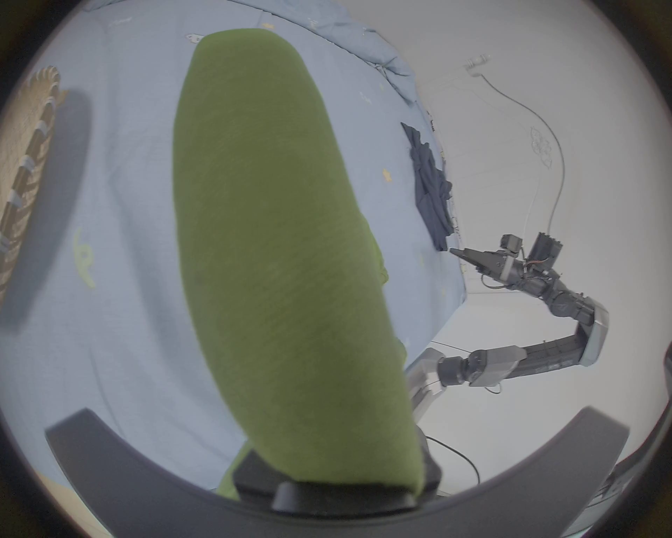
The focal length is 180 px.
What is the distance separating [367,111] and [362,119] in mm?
60

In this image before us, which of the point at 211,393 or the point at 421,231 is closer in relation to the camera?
the point at 211,393

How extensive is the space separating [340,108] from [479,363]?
2.228 feet

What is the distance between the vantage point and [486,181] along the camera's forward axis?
2.255 feet

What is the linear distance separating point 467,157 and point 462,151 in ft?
0.143

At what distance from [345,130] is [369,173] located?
0.320 feet

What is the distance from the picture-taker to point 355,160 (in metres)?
0.308

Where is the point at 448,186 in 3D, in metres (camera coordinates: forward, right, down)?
(0.676, 0.498, -0.362)

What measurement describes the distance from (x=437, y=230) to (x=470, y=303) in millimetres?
565

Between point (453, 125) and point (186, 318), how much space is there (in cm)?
136.0

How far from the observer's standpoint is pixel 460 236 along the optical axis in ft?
2.686

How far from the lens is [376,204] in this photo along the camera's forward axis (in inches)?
13.44

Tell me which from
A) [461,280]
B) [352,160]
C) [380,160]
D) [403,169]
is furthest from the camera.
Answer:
[461,280]

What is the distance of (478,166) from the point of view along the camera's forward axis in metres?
0.698

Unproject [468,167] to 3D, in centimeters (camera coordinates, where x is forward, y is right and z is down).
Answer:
(74.1, 69.5, -53.3)

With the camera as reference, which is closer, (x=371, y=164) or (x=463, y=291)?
(x=371, y=164)

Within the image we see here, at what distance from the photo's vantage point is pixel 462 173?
0.767 m

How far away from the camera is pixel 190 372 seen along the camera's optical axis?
12.6 centimetres

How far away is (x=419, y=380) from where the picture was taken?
408mm

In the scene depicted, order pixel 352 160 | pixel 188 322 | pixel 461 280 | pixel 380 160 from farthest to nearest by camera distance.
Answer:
pixel 461 280 > pixel 380 160 > pixel 352 160 > pixel 188 322

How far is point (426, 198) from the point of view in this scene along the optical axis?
520mm

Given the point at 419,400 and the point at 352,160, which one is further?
the point at 419,400

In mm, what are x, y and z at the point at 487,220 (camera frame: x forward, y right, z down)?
(719, 750, -241)
